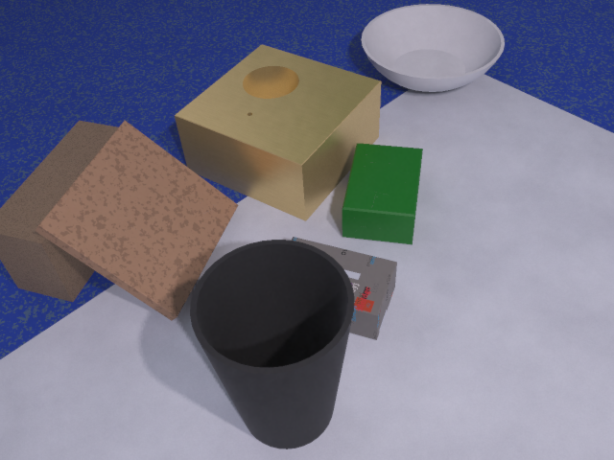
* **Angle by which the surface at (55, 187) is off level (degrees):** 0 deg
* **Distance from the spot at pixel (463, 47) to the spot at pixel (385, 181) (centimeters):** 23.0 cm
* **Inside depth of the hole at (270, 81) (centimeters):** 2.7 cm
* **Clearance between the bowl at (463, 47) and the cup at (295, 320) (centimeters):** 26.8 cm
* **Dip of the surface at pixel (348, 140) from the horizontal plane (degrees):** 90 deg
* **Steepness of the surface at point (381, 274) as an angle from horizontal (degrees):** 0 deg
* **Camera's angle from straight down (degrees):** 43 deg
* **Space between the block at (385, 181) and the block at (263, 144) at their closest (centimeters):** 0.6 cm
